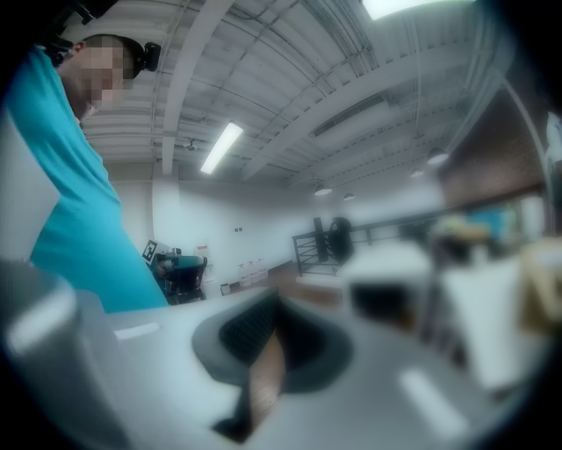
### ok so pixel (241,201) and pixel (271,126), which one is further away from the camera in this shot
pixel (241,201)

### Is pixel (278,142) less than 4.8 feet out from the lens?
No

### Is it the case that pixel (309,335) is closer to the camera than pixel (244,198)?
Yes

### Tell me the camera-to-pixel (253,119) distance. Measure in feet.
6.7

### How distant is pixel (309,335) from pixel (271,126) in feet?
9.7

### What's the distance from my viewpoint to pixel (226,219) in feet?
10.4

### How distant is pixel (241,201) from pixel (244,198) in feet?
0.4

